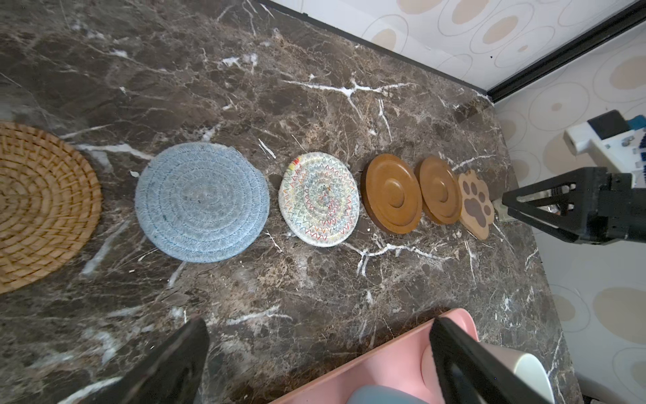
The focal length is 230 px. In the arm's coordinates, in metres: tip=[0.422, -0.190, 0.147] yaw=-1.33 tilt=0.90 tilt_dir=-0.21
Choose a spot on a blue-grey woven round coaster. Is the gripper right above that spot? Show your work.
Blue-grey woven round coaster: pixel (203, 192)
Where the gripper would land: (247, 305)
Gap right in the picture: about -0.049 m
Gap up in the picture: about 0.090 m
Picture right, in the arm's axes = (cos(yaw), sin(yaw)) = (cos(-1.33), sin(-1.33)) = (0.238, -0.971)
Picture up, in the arm's axes = (-sin(yaw), cos(yaw)) = (0.971, 0.238)
Move = gap right * picture right + gap up * picture up = -0.049 * (0.238, -0.971) + 0.090 * (0.971, 0.238) = (0.076, 0.069) m
Goal = tip + move = (0.422, -0.190) + (0.076, 0.069) = (0.498, -0.121) m
Length of the move = sqrt(0.076^2 + 0.069^2) = 0.103 m
Lined up (within 0.02 m)? 0.103 >= 0.02, so no
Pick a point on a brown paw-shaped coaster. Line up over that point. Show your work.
Brown paw-shaped coaster: pixel (476, 217)
Where the gripper would land: (247, 305)
Gap right in the picture: about 0.399 m
Gap up in the picture: about 0.118 m
Picture right, in the arm's axes = (cos(yaw), sin(yaw)) = (cos(-1.33), sin(-1.33)) = (0.238, -0.971)
Picture up, in the arm's axes = (-sin(yaw), cos(yaw)) = (0.971, 0.238)
Move = gap right * picture right + gap up * picture up = 0.399 * (0.238, -0.971) + 0.118 * (0.971, 0.238) = (0.210, -0.359) m
Goal = tip + move = (0.422, -0.190) + (0.210, -0.359) = (0.632, -0.549) m
Length of the move = sqrt(0.210^2 + (-0.359)^2) = 0.416 m
Lined up to begin with (within 0.02 m)? 0.416 >= 0.02, so no
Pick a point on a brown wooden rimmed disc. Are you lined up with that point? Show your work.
Brown wooden rimmed disc: pixel (391, 194)
Where the gripper would land: (247, 305)
Gap right in the picture: about 0.187 m
Gap up in the picture: about 0.127 m
Picture right, in the arm's axes = (cos(yaw), sin(yaw)) = (cos(-1.33), sin(-1.33)) = (0.238, -0.971)
Picture up, in the arm's axes = (-sin(yaw), cos(yaw)) = (0.971, 0.238)
Move = gap right * picture right + gap up * picture up = 0.187 * (0.238, -0.971) + 0.127 * (0.971, 0.238) = (0.168, -0.151) m
Goal = tip + move = (0.422, -0.190) + (0.168, -0.151) = (0.590, -0.341) m
Length of the move = sqrt(0.168^2 + (-0.151)^2) = 0.226 m
Lined up (within 0.02 m)? 0.226 >= 0.02, so no
